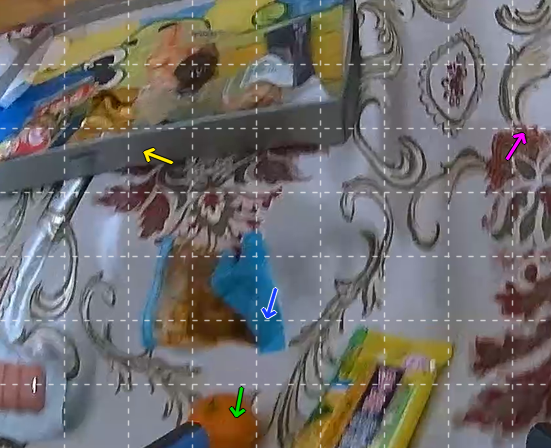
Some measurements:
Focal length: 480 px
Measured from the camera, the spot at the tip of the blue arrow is 28.3 centimeters away.
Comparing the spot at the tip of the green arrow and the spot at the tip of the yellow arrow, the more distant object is the spot at the tip of the yellow arrow.
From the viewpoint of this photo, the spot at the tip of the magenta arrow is 22.6 centimeters away.
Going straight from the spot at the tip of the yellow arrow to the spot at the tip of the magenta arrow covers 23.9 centimeters.
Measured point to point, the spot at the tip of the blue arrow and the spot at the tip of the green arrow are 6.9 centimeters apart.
